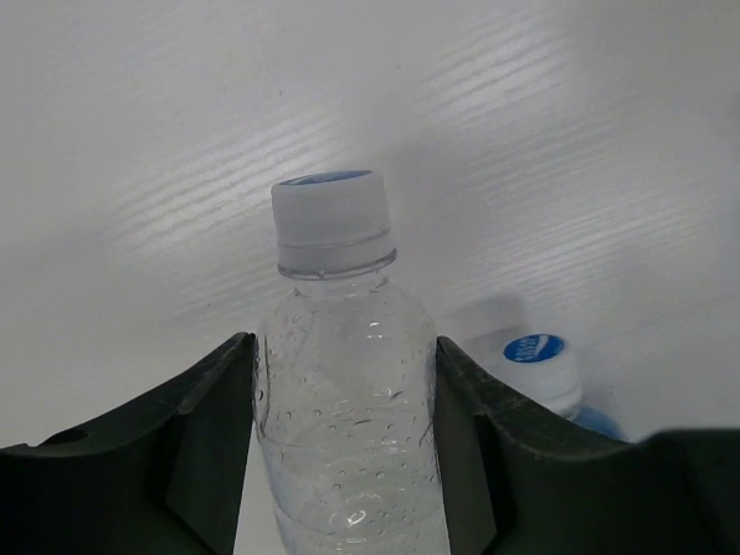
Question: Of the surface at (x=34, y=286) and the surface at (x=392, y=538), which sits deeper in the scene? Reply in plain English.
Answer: My answer is the surface at (x=34, y=286).

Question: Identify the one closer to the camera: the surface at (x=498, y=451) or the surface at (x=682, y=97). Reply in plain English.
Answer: The surface at (x=498, y=451) is nearer.

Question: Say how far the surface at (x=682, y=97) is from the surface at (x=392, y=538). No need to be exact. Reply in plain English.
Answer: Straight line: 20 centimetres.

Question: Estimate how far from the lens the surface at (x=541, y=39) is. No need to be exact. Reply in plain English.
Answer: I'd say 19 centimetres.

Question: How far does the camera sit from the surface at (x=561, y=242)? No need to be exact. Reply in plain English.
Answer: I'd say 21 centimetres.

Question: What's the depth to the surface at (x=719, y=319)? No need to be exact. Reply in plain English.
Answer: The depth is 22 centimetres.

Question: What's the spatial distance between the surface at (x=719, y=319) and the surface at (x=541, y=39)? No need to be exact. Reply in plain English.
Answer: Looks like 15 centimetres.

